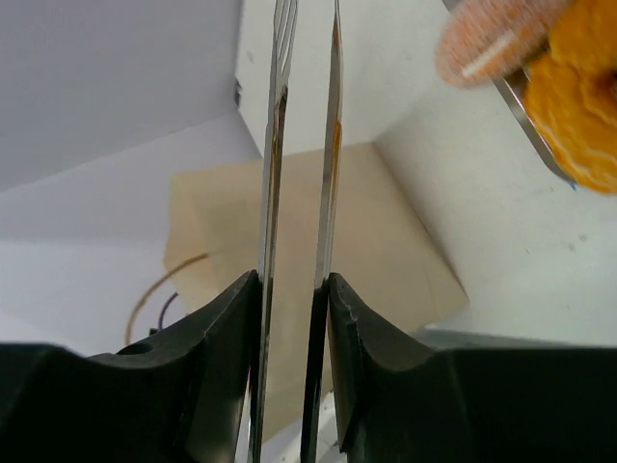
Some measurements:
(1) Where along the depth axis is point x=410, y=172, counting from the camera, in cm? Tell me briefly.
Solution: Relative to the camera, point x=410, y=172 sits at a depth of 49.5 centimeters.
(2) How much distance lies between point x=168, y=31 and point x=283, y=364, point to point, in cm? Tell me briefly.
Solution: The distance of point x=168, y=31 from point x=283, y=364 is about 66.9 centimeters.
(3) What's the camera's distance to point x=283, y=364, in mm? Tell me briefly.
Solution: The camera is separated from point x=283, y=364 by 385 millimeters.
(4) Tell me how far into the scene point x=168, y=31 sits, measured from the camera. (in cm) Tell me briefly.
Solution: The estimated depth of point x=168, y=31 from the camera is 71.9 centimeters.
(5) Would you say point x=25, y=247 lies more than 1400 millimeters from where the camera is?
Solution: No
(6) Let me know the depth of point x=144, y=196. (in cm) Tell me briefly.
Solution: Point x=144, y=196 sits 103.6 centimeters from the camera.
